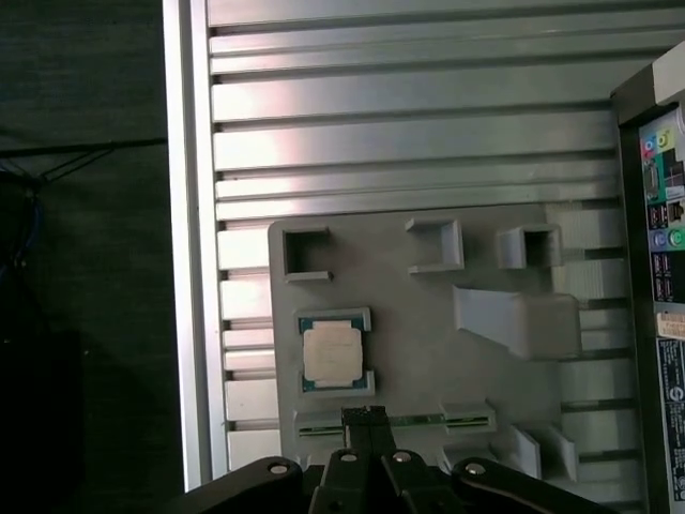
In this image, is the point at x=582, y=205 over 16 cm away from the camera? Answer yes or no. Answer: yes
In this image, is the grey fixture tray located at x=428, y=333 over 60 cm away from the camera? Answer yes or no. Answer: no
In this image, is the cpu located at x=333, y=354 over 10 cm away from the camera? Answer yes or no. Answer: yes
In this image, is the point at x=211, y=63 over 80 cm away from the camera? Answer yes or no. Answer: no
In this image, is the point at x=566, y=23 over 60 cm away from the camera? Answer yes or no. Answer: no
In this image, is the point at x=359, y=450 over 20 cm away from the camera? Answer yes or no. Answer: no
